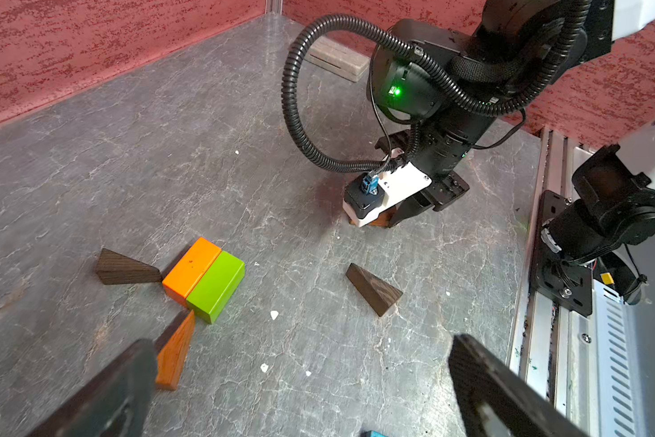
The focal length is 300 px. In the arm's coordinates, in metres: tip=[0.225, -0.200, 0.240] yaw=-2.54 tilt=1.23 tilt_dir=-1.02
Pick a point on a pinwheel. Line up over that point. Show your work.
Pinwheel: at (202, 277)
Going straight down, the gripper lands at: (269, 435)
Gap right in the picture ≈ -0.080 m
Gap up in the picture ≈ 0.119 m
Picture right, in the arm's axes = (cos(yaw), sin(yaw)) = (cos(-2.54), sin(-2.54)) = (-0.824, -0.566)
Picture up, in the arm's axes = (-sin(yaw), cos(yaw)) = (0.566, -0.824)
Move = gap right * picture right + gap up * picture up = -0.080 * (-0.824, -0.566) + 0.119 * (0.566, -0.824) = (0.133, -0.053) m
Target = tip + move = (0.225, -0.200) + (0.133, -0.053) = (0.358, -0.253) m
Distance to move = sqrt(0.133^2 + (-0.053)^2) = 0.143 m
Lined up before the move (within 0.02 m)? 0.143 >= 0.02, so no
